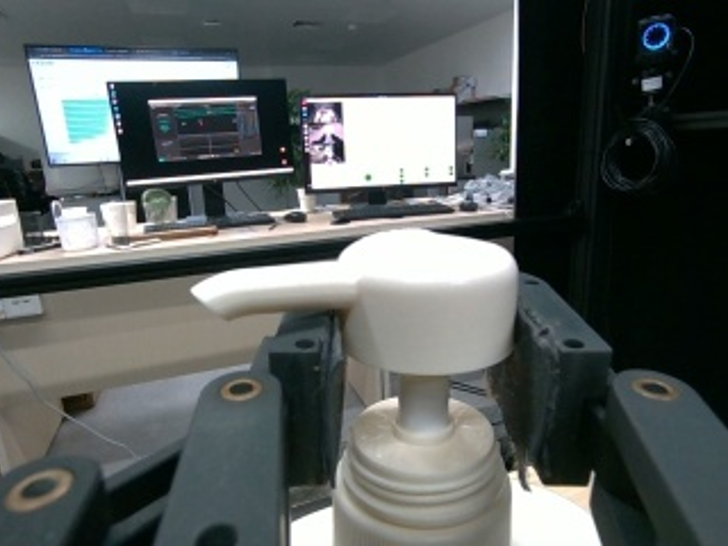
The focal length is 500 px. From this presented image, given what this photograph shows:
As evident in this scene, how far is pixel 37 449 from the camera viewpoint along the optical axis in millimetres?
1729

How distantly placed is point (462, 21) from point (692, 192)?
17.776ft

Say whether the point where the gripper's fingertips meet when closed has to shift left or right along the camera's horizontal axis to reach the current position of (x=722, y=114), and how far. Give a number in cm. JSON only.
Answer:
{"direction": "right", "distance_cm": 71.2}

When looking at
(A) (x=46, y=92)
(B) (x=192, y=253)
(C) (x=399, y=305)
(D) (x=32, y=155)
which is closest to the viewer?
(C) (x=399, y=305)

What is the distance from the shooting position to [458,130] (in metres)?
1.998

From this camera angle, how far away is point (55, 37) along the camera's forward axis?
5.111 meters

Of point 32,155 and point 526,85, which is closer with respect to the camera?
point 526,85

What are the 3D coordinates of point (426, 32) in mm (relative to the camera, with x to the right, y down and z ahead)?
(758, -2893, 5917)

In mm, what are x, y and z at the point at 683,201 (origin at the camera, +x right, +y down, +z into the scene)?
(728, -163, 1097)

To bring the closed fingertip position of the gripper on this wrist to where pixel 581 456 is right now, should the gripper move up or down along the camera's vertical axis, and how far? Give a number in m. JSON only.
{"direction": "down", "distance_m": 0.022}

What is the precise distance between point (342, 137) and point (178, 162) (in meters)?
0.622

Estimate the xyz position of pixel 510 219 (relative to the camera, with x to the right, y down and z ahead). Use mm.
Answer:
(377, -137, 1257)

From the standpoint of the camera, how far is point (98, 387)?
1557mm

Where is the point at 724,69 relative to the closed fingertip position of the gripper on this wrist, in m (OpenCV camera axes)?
(0.715, -0.419, 0.855)

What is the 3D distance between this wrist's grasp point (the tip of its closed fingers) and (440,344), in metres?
0.030

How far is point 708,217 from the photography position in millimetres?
1055

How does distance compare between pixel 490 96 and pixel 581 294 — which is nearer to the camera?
pixel 581 294

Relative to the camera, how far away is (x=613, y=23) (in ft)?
3.545

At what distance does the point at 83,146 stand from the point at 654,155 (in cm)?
474.0

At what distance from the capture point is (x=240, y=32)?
5.548 m

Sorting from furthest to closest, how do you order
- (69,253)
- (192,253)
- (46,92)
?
(46,92)
(69,253)
(192,253)

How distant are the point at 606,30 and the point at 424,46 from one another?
5783mm

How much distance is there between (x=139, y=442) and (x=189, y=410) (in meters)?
0.255

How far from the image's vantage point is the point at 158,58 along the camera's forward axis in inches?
180.19

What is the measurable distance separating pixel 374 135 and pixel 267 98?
17.15 inches

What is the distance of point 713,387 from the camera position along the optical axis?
111.9 cm

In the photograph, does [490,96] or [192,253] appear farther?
[490,96]
